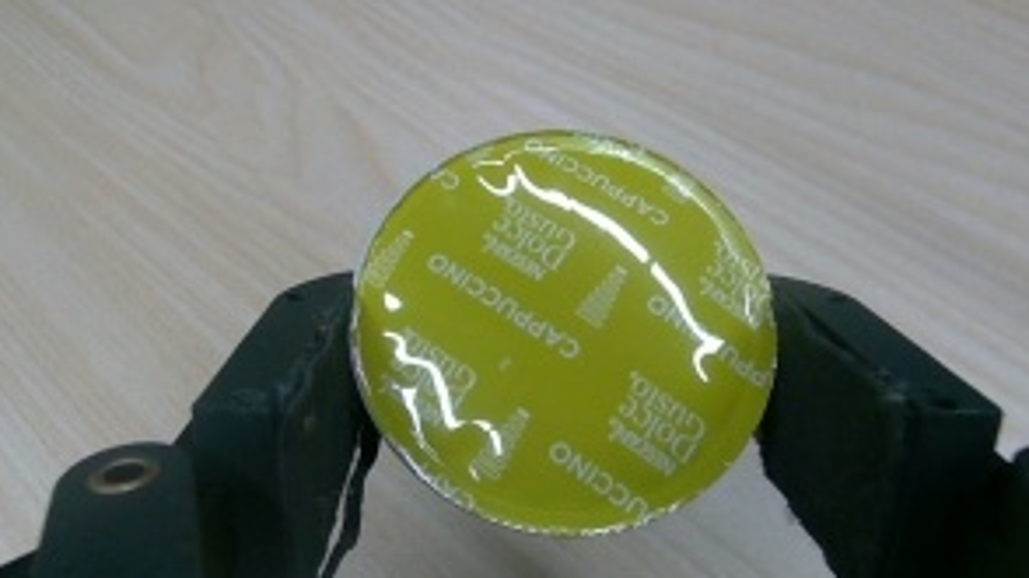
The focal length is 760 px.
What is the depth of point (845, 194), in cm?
19.6
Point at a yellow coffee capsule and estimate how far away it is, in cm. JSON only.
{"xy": [561, 341], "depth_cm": 8.7}
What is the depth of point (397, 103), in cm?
22.0
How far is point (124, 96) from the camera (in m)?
0.228
